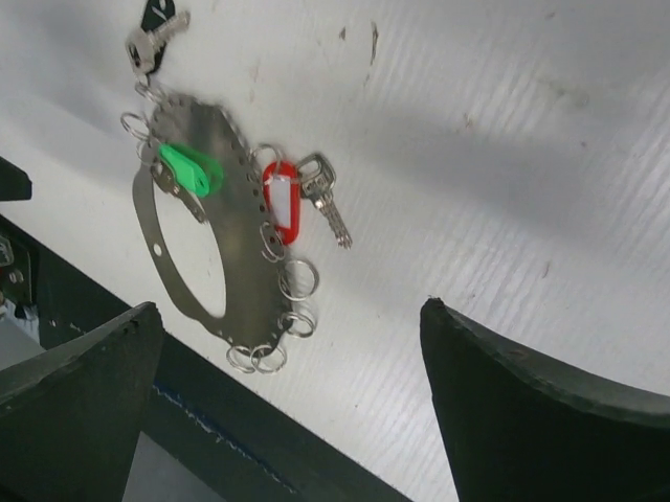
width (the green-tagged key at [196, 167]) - 2.5 cm
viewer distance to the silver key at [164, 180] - 29.7 cm
